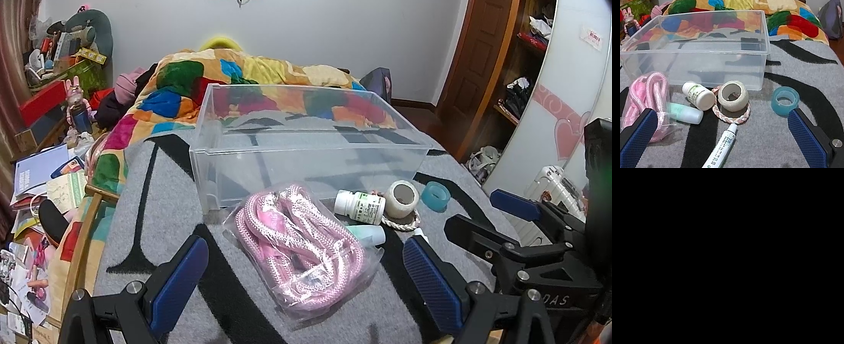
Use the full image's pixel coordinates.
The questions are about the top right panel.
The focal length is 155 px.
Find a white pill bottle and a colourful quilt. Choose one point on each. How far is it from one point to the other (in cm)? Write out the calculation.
White pill bottle: at (697, 95), depth: about 19.7 cm
Colourful quilt: at (749, 6), depth: about 83.8 cm
Gap across the image: about 43.6 cm
Depth gap = 83.8 - 19.7 = 64.1 cm
Distance = sqrt(gap across the image^2 + depth gap^2) = sqrt(43.6^2 + 64.1^2) = 77.5 cm
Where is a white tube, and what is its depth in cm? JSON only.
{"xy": [717, 155], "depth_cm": 14.7}
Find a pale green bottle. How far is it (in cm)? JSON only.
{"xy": [685, 113], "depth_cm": 19.5}
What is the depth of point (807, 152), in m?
0.07
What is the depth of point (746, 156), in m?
0.15
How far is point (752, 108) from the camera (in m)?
0.21
